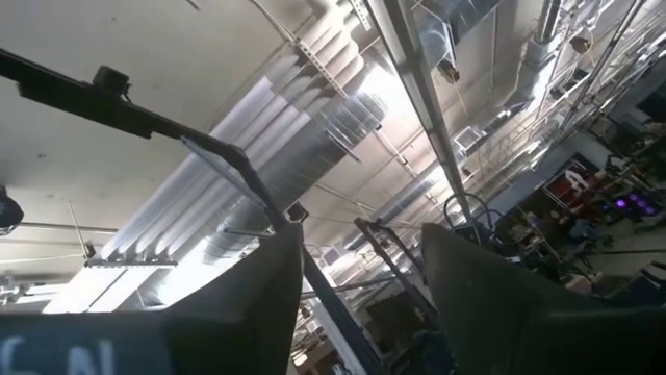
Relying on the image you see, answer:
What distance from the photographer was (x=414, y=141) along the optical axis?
14.369ft

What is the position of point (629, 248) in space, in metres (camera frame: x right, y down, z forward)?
(3.838, 0.787, 4.320)

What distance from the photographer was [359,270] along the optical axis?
4822 mm

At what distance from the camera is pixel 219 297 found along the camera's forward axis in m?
0.063

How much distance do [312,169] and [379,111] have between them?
0.828 metres

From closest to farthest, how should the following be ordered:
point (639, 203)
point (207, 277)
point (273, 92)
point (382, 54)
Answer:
point (273, 92) → point (382, 54) → point (207, 277) → point (639, 203)

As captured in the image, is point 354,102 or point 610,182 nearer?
point 354,102

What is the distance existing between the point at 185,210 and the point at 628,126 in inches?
229.63

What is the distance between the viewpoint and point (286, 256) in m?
0.087

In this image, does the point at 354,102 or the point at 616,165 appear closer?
the point at 354,102

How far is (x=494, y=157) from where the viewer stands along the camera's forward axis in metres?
4.940

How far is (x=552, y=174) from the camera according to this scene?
5.011 m

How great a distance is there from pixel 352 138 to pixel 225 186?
1.281 metres

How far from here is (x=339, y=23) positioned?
223.7 centimetres

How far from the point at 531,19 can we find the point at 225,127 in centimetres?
341.4

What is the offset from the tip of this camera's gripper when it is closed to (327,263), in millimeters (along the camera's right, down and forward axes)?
(-72, 1064, 4753)

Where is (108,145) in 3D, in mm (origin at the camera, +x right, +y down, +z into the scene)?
(-1383, -261, 2085)

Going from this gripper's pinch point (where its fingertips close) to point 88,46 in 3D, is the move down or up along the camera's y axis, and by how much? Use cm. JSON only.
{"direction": "up", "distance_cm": 70.7}

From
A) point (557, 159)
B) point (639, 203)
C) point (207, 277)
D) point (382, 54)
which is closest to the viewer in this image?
point (382, 54)

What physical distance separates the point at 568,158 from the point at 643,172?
0.862 metres

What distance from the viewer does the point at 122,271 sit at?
236.3 centimetres

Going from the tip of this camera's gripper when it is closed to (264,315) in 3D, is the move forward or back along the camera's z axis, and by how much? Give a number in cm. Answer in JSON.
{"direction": "back", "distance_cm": 3.8}

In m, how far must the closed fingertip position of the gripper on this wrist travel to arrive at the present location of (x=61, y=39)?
2.045

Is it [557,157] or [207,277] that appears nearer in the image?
[207,277]

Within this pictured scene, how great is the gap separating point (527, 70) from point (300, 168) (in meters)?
3.249

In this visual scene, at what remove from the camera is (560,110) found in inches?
195.12

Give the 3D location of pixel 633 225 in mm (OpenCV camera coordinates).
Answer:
(4128, 521, 4583)
